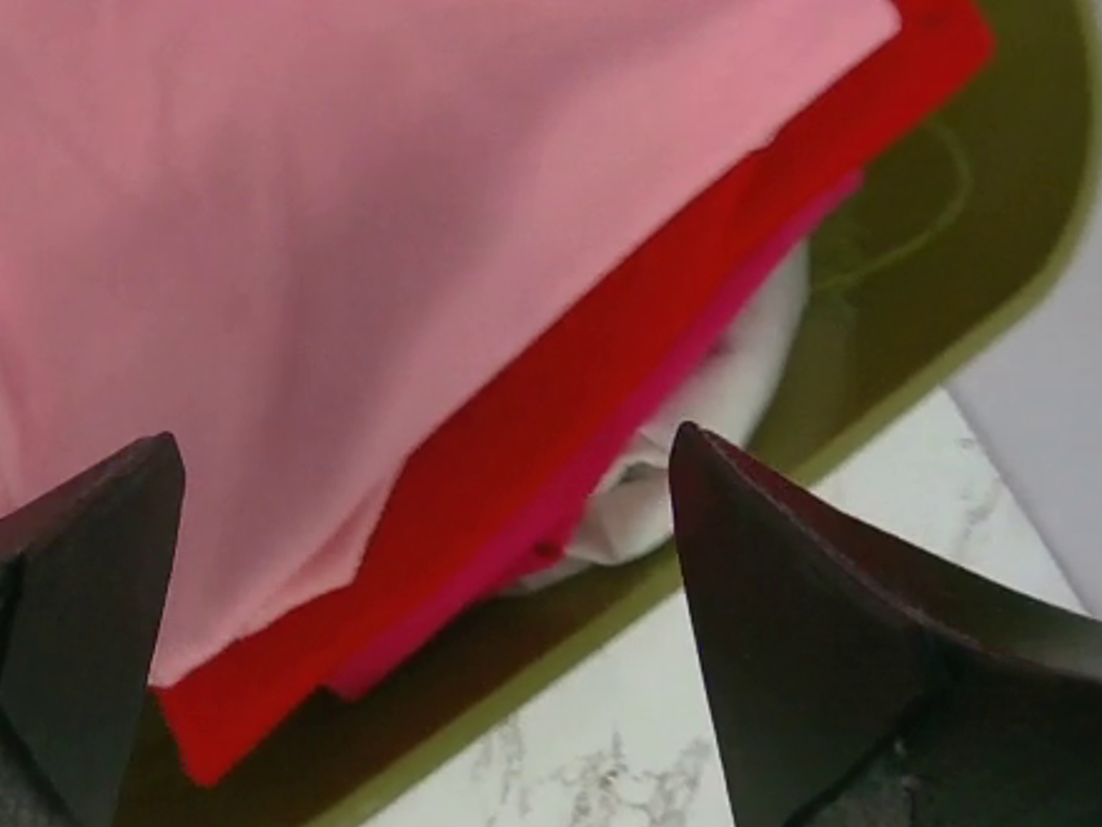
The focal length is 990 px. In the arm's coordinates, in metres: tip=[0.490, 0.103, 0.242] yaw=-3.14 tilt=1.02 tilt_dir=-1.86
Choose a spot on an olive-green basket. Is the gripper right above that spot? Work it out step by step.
Olive-green basket: at (1028, 33)
Going straight down, the gripper lands at: (343, 451)
Gap right in the image ≈ 0.229 m
Gap up in the image ≈ 0.124 m
Image right, in the arm's axes = (cos(yaw), sin(yaw)) = (cos(-3.14), sin(-3.14)) = (-1.000, -0.002)
Image up, in the arm's axes = (-sin(yaw), cos(yaw)) = (0.002, -1.000)
Move = gap right × image right + gap up × image up = 0.229 × (-1.000, -0.002) + 0.124 × (0.002, -1.000) = (-0.229, -0.124) m
Goal = tip + move = (0.490, 0.103) + (-0.229, -0.124) = (0.261, -0.021) m
Length of the move = √((-0.229)² + (-0.124)²) = 0.260 m
Lined up (within 0.02 m)? 0.260 ≥ 0.02, so no
